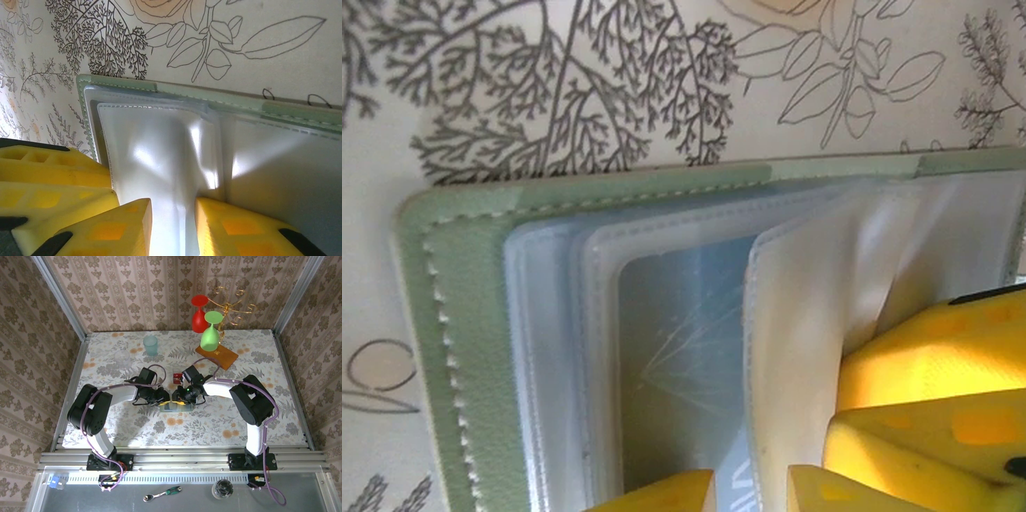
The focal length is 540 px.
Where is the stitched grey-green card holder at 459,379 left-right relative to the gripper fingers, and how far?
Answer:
left: 4.1 cm
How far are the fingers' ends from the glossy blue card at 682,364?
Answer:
2.6 cm
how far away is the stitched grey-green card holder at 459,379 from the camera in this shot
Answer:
7.5 cm
